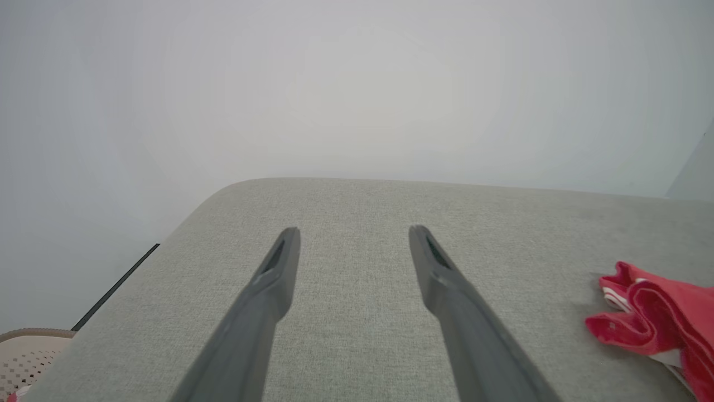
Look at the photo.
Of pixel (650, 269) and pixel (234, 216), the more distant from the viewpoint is pixel (234, 216).
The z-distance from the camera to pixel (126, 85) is 59.8 cm.
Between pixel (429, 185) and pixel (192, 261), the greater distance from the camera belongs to pixel (429, 185).
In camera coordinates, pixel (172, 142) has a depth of 66.1 cm.
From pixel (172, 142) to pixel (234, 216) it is 41.6 cm.
